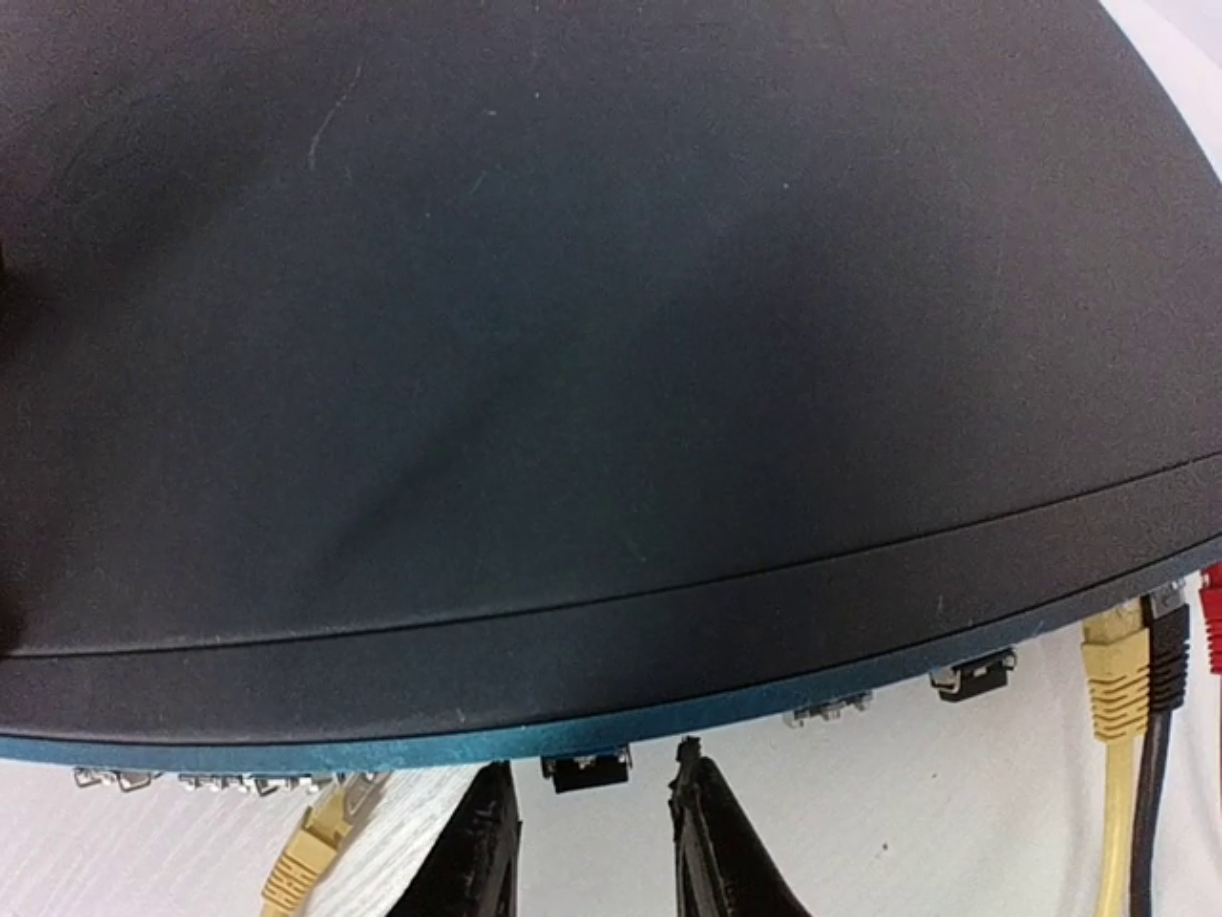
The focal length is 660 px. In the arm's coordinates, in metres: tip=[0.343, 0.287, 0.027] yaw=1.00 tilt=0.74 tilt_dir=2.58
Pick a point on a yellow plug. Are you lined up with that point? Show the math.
Yellow plug: pixel (312, 847)
Spot straight below the gripper: (593, 794)
Error right in the picture ~ -0.057 m
Error up in the picture ~ -0.020 m
Picture right, in the arm's axes = (cos(yaw), sin(yaw)) = (cos(1.00), sin(1.00)) = (0.540, 0.841)
Picture up, in the arm's axes = (-sin(yaw), cos(yaw)) = (-0.841, 0.540)
Move = error right * picture right + error up * picture up = -0.057 * (0.540, 0.841) + (-0.020) * (-0.841, 0.540) = (-0.014, -0.059) m
New position = tip + move = (0.343, 0.287) + (-0.014, -0.059) = (0.329, 0.228) m
Distance to move = sqrt((-0.014)**2 + (-0.059)**2) = 0.061 m
Lined up (within 0.02 m)? 0.061 >= 0.02, so no
